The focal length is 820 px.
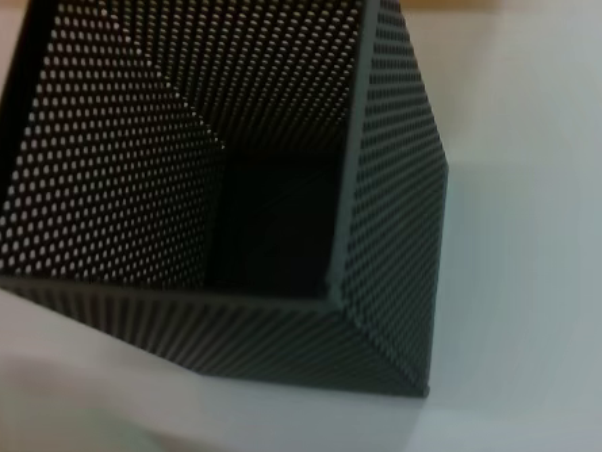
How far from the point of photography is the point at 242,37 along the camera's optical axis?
19.6 cm

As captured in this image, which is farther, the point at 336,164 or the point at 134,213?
the point at 336,164

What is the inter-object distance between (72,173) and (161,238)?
0.150 feet

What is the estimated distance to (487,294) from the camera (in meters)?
0.231

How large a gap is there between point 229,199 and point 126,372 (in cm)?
6.2

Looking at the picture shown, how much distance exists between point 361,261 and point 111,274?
3.07 inches

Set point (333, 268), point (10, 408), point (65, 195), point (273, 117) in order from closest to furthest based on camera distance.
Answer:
point (333, 268) → point (65, 195) → point (10, 408) → point (273, 117)

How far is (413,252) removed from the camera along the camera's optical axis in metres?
0.198

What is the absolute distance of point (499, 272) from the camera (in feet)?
0.760

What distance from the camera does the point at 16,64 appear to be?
0.167m

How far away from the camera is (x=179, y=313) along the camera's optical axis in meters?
0.156

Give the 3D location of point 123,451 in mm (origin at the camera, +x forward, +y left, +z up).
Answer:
(197, 42, -53)

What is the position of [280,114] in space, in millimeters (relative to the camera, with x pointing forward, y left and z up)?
(233, 6, 32)

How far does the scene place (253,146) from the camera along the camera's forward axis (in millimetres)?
258

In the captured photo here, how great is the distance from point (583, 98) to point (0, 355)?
20.0cm

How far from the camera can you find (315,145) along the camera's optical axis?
0.250 m

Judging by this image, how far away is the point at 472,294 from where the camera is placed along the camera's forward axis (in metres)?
0.232

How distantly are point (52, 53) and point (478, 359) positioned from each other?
13.4 cm

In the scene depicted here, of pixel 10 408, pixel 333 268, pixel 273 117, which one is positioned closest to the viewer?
pixel 333 268

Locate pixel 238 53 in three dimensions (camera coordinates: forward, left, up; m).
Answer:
(0.204, 0.015, 0.043)

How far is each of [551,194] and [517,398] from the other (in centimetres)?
5.9

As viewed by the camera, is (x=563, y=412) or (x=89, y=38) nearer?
(x=89, y=38)
